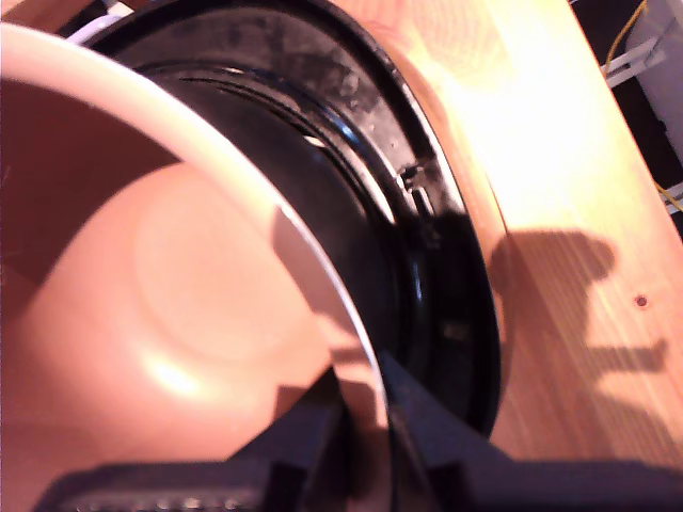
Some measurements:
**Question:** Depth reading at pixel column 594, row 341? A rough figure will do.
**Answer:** 31 cm.

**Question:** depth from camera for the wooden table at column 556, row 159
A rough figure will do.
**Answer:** 30 cm.

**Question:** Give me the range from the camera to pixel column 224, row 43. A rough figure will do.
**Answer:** 18 cm.

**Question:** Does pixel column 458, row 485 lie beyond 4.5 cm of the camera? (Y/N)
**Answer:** Y.

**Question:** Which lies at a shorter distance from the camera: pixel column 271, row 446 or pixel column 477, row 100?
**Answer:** Pixel column 271, row 446.

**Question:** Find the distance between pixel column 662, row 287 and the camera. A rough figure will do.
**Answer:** 30 cm.

